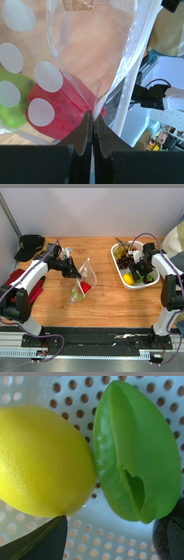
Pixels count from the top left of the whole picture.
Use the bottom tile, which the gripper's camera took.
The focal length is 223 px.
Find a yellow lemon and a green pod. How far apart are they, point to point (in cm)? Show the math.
Yellow lemon: pixel (33, 460), depth ~ 12.4 cm
Green pod: pixel (136, 449), depth ~ 13.2 cm
Difference across the image ~ 5.9 cm
Depth difference = 13.2 - 12.4 = 0.8 cm
Total distance = sqrt(difference across the image**2 + depth difference**2) = sqrt(5.9**2 + 0.8**2) = 6.0 cm
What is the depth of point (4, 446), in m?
0.120
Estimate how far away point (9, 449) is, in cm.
12.1
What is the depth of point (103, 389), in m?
0.160
